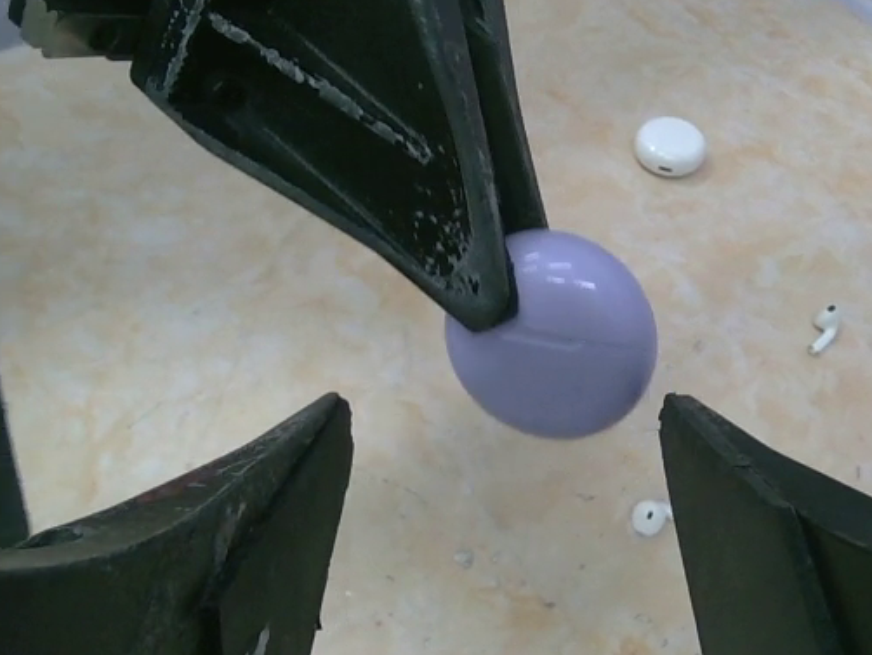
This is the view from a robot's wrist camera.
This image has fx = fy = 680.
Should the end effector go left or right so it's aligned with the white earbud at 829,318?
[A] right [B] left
A
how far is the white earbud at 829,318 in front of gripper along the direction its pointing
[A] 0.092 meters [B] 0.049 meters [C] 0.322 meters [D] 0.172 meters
D
